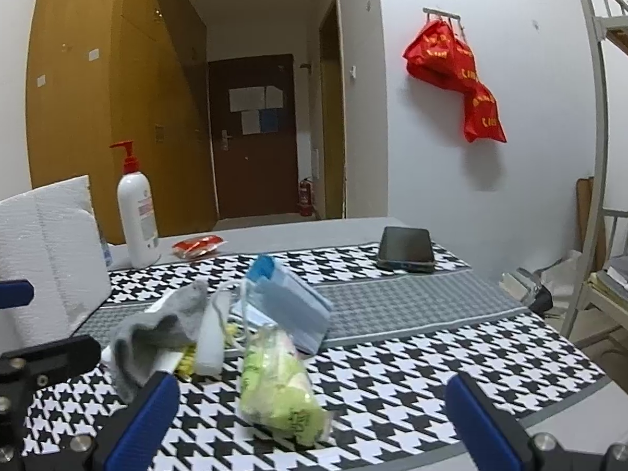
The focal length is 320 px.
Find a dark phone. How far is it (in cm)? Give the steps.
Location: (405, 248)
Edge pixels: (379, 247), (433, 252)
Apparent size = sqrt((433 - 379)^2 + (252 - 247)^2) = 54 px
True size: about 7.6 cm
Depth = focal length * true size / apparent size = 320 * 7.6 / 54 = 45.0 cm
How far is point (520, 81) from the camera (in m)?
1.15
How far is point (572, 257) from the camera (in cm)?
146.7
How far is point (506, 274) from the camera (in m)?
1.53
